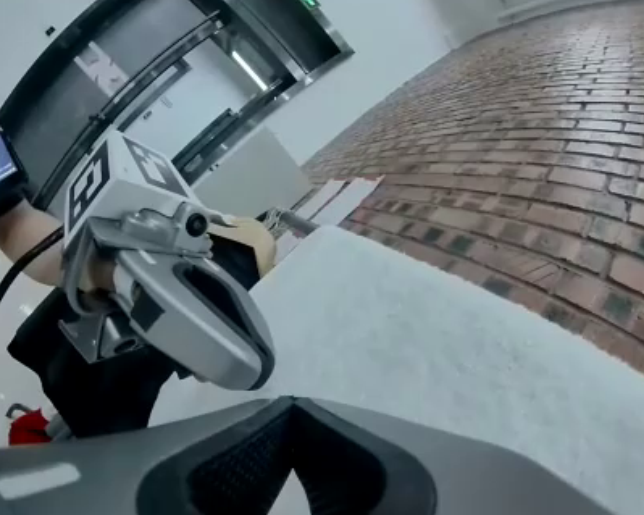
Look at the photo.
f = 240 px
<question>Which is further off, the point at x=254, y=200 or the point at x=278, y=117?</question>
<answer>the point at x=278, y=117</answer>
<question>What distance is the point at x=102, y=102 from the camera at?</question>
<answer>roughly 150 cm</answer>
<question>the depth at the point at x=470, y=133?</question>
<answer>roughly 70 cm</answer>
<question>Estimate the real-world distance between the point at x=470, y=133 and the point at x=510, y=315.</question>
<answer>roughly 83 cm</answer>
<question>Ranking the point at x=280, y=112 and the point at x=510, y=315 by distance from the camera, which comes out farther?</question>
<answer>the point at x=280, y=112</answer>
<question>Can you tell how far the point at x=362, y=118 is from the camera?</question>
<answer>roughly 201 cm</answer>
